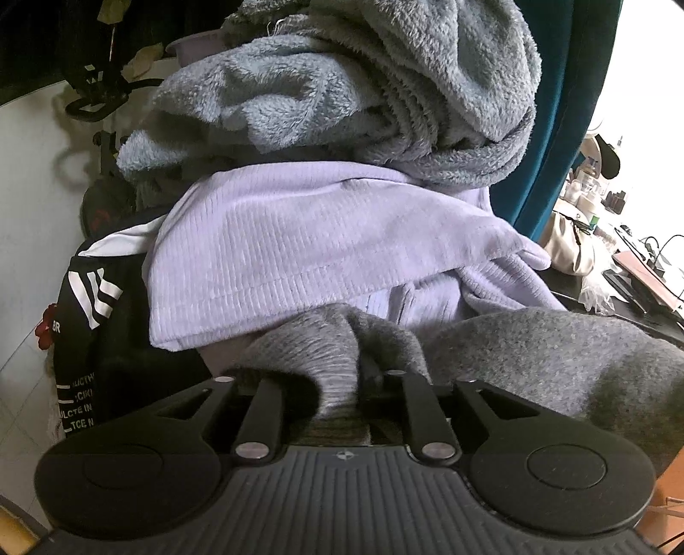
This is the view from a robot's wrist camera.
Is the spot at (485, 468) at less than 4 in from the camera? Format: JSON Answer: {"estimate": true}
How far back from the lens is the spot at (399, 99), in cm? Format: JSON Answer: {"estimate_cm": 18.3}
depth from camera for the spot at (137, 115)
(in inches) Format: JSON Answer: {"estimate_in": 35.6}
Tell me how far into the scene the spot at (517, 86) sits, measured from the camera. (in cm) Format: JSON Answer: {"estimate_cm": 15.2}
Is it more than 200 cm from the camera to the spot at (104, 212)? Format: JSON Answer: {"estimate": false}
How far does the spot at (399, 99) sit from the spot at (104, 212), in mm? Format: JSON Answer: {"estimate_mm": 1258}
